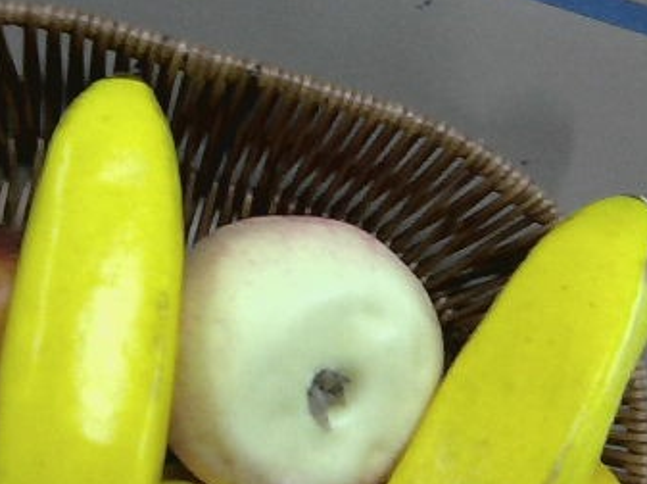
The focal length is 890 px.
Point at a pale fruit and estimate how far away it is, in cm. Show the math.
Location: (310, 331)
Opposite edges: (182, 353), (438, 377)
Apparent size = √((438 - 182)² + (377 - 353)²) = 257 px
Actual size ≈ 6.5 cm
Depth = focal length × actual size / apparent size = 890 × 6.5 / 257 = 22.5 cm
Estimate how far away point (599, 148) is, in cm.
31.0
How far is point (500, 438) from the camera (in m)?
0.201
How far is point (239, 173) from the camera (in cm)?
27.9
